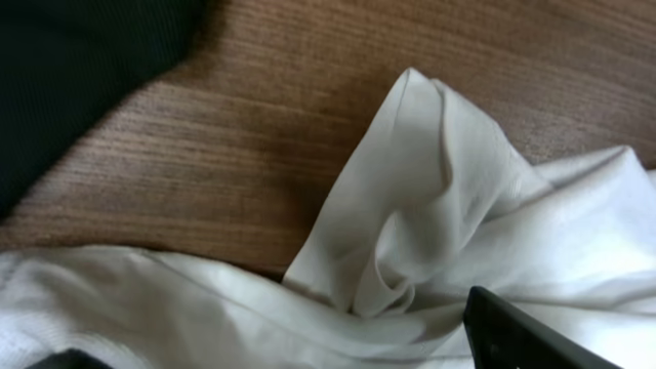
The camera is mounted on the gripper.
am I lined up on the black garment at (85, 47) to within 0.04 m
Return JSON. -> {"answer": false}
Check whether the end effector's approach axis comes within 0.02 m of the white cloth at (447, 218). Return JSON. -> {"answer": false}
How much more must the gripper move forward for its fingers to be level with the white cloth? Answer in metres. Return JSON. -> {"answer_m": 0.023}
